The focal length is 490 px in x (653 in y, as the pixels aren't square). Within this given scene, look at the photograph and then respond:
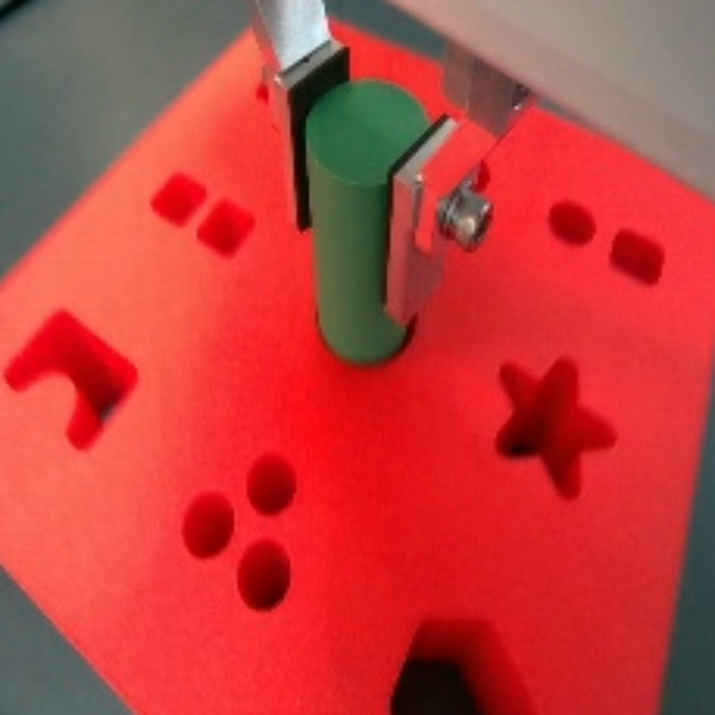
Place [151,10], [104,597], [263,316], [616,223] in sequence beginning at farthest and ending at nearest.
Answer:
1. [151,10]
2. [616,223]
3. [263,316]
4. [104,597]

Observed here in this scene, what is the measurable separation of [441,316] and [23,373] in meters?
0.147

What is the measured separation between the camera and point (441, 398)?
15.8 centimetres

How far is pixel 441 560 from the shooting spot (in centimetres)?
13.7

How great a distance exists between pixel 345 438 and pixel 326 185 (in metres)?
0.059

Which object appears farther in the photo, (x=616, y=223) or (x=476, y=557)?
(x=616, y=223)

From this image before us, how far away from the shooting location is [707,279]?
181 millimetres

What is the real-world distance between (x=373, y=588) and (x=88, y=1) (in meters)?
0.385

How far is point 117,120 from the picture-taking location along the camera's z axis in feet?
0.952

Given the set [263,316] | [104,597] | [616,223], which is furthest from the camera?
[616,223]

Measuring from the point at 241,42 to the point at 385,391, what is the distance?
16.6 centimetres

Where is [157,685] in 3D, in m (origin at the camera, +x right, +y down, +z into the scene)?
(-0.050, 0.062, 0.121)

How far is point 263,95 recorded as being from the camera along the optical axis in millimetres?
228

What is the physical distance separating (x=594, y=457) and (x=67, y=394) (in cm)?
16.7

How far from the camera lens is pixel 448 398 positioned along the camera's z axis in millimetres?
158

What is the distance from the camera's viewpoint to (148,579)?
0.131 metres

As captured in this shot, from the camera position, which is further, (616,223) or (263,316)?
(616,223)

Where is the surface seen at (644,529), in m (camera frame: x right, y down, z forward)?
(0.081, 0.037, 0.142)

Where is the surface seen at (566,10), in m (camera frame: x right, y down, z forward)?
(0.027, -0.034, 0.063)

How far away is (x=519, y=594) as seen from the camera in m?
0.133

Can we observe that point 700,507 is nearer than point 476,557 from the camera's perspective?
No

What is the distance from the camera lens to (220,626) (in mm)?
127
